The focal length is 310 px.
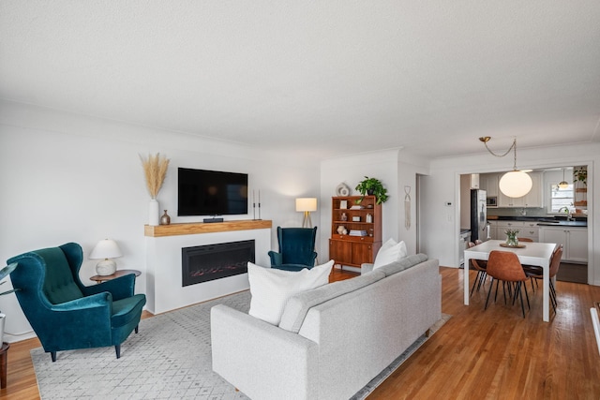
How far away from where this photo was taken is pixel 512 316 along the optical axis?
145 inches

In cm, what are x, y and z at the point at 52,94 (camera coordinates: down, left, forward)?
(-96, 224, 278)

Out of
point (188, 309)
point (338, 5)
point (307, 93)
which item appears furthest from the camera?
point (188, 309)

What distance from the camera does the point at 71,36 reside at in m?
1.80

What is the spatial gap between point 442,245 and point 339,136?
3714 mm

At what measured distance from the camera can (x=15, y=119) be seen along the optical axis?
3055mm

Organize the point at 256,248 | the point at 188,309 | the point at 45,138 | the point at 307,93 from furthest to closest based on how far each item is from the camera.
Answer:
the point at 256,248 > the point at 188,309 > the point at 45,138 > the point at 307,93

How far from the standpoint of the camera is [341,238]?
6039 mm

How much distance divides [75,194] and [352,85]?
3205 mm

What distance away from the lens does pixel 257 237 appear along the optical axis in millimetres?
5137

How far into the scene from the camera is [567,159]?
5.11 metres

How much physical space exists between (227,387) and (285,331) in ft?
2.87

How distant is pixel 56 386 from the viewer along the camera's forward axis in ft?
7.63

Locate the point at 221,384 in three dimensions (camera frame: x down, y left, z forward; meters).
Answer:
(1.39, 0.59, 2.31)

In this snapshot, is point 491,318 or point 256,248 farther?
point 256,248

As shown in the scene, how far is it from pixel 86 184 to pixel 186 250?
142 centimetres

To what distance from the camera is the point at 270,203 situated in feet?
18.6

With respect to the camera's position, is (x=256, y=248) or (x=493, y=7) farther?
(x=256, y=248)

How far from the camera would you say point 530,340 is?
3.02m

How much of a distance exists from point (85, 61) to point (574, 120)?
4.94 metres

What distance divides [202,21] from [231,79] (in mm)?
778

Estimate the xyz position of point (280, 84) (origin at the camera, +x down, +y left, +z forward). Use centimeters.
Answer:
(-96, 16, 256)

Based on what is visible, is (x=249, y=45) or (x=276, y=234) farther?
(x=276, y=234)
